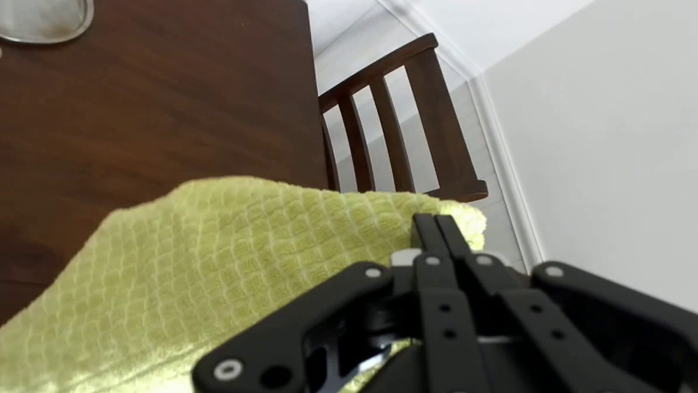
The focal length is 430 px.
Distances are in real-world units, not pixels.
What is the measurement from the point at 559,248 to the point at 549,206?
0.421 ft

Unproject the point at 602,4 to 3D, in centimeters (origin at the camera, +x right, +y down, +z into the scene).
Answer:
(73.9, -56.1, 123.2)

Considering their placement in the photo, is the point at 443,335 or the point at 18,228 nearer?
the point at 443,335

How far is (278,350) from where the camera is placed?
9.1cm

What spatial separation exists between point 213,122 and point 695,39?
1193 mm

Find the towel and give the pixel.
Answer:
[215,262]

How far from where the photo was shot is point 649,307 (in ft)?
0.336

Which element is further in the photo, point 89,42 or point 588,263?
point 588,263

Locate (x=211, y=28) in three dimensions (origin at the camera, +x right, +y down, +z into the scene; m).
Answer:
(-0.238, -0.291, 0.745)

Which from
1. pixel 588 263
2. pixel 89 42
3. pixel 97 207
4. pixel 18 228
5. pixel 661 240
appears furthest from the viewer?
pixel 588 263

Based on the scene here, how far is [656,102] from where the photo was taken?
1.107 m

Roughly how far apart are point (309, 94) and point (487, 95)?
82.0cm

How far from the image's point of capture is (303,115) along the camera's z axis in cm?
83.9

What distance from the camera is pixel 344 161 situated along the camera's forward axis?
1.331 meters

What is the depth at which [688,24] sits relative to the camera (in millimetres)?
1079

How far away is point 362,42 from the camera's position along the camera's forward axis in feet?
4.302

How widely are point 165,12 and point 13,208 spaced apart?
0.399 metres

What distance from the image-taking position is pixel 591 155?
1.206m
